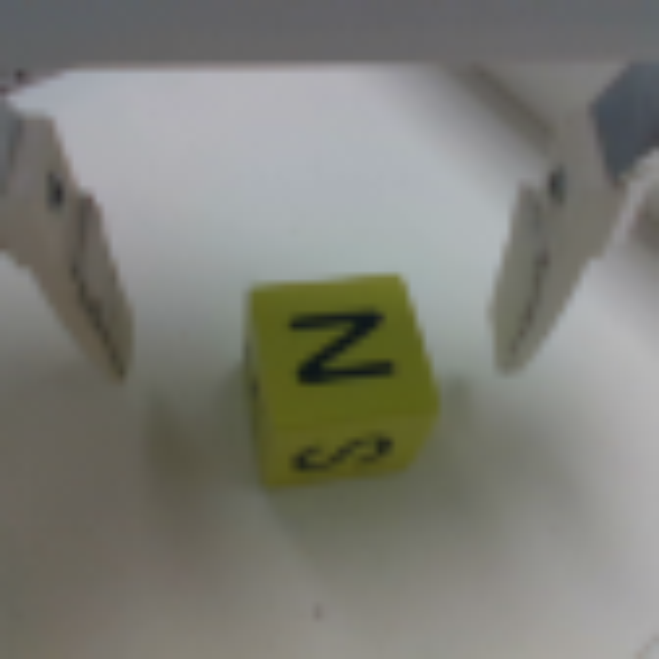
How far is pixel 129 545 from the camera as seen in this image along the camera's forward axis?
17.7 cm

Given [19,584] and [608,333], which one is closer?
[19,584]

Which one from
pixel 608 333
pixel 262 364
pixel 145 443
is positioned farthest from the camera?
pixel 608 333

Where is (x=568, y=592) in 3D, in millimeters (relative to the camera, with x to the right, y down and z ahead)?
(51, 58, 184)

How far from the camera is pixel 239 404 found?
0.20 m

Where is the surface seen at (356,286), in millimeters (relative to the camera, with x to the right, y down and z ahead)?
(4, -9, 174)

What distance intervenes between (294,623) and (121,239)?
0.347 feet

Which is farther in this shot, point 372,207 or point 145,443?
point 372,207

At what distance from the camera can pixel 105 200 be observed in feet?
0.72

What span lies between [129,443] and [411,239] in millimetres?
94

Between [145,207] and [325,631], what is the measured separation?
11.8 cm

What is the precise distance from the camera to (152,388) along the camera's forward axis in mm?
196

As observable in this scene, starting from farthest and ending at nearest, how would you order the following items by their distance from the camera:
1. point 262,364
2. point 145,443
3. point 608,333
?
point 608,333 → point 145,443 → point 262,364

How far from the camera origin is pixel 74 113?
0.23 m

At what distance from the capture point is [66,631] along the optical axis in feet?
0.55

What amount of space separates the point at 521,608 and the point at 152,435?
0.09 meters

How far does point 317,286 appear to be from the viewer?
172 millimetres

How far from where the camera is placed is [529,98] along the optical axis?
0.831 feet

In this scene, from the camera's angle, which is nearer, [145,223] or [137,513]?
[137,513]

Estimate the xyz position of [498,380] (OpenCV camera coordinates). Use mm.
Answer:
(41, 13, 209)

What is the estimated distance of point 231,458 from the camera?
18.9cm
